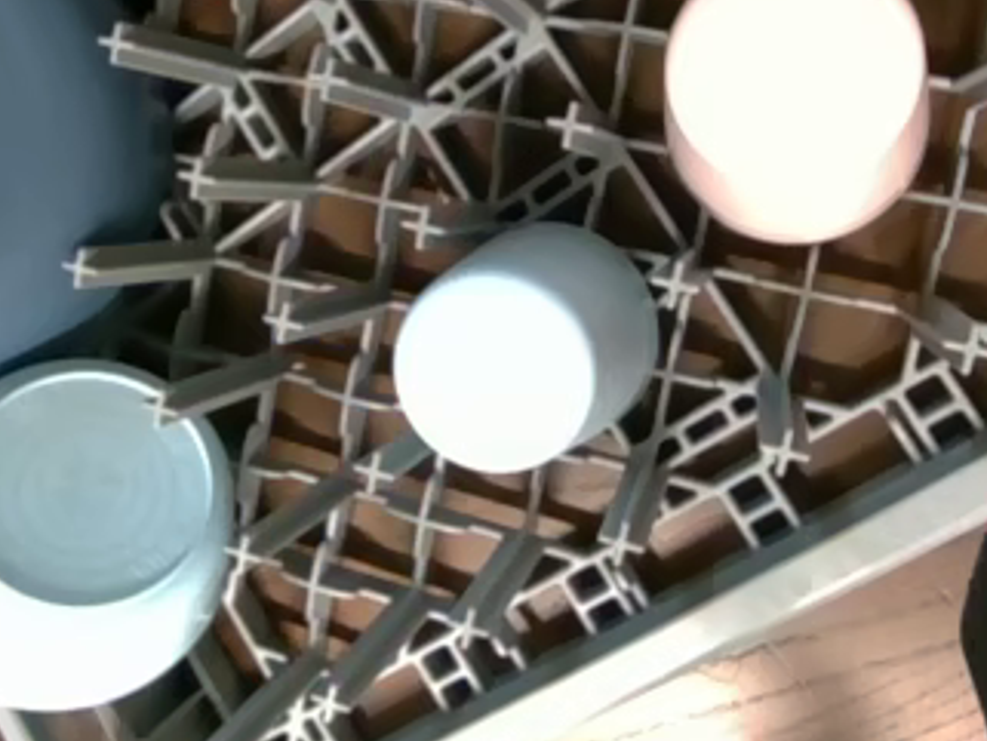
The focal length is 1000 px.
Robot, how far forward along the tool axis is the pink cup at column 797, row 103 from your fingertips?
Around 6.0 inches

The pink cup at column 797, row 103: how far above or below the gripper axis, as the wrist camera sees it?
0.3 inches up

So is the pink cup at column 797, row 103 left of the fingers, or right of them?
Right

